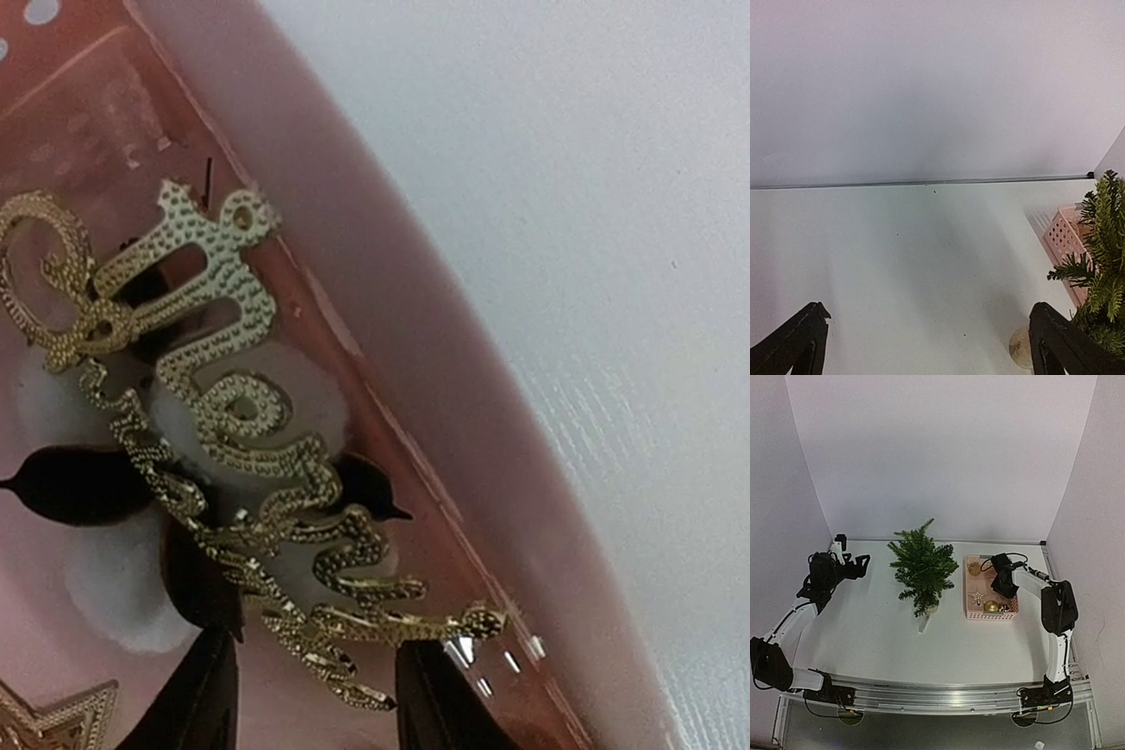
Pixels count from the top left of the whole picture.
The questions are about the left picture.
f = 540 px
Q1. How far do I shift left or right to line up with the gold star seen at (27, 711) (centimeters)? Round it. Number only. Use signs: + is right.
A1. -8

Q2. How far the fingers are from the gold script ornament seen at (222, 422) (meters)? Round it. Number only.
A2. 0.05

